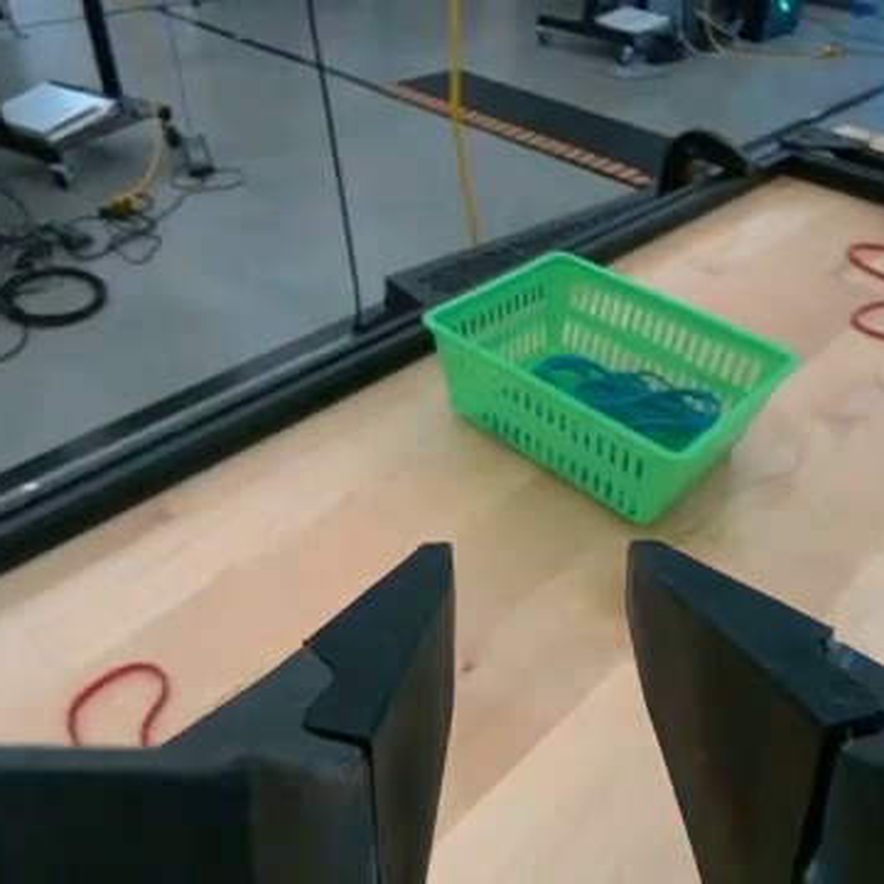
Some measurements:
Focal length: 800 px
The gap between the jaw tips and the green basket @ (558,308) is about 368 mm.
